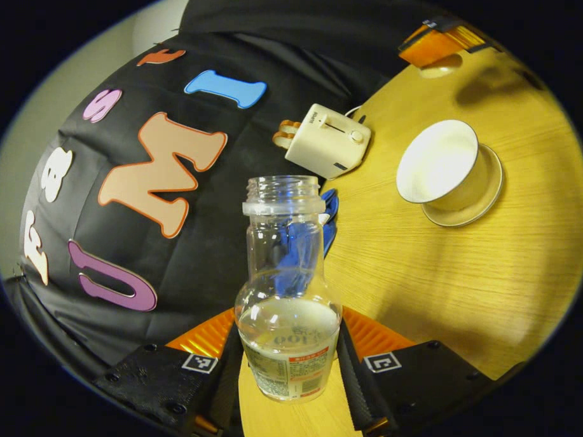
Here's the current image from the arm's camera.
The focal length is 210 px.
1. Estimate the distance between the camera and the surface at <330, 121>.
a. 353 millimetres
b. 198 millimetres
a. 353 millimetres
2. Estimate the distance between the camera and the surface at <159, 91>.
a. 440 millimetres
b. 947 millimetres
a. 440 millimetres
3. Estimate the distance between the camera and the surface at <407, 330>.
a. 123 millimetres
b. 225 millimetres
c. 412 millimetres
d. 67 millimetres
a. 123 millimetres
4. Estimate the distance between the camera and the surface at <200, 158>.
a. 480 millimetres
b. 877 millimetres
a. 480 millimetres
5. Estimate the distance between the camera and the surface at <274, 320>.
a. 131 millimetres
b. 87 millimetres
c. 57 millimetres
b. 87 millimetres
